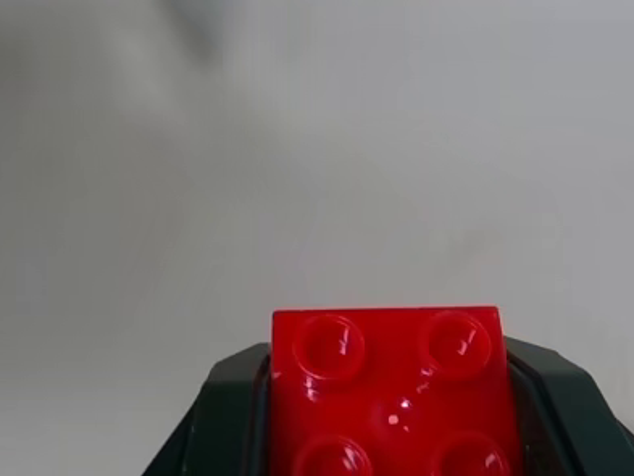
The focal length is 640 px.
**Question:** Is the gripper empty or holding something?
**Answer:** Holding something

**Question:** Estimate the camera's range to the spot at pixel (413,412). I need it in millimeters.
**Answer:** 77 millimeters

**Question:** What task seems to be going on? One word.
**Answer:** Grasping

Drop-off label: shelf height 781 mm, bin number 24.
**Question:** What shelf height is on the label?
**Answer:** The label gives a shelf height of 781 mm.

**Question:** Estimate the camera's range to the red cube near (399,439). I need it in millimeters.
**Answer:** 75 millimeters

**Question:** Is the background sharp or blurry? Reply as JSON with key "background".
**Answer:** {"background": "blurry"}

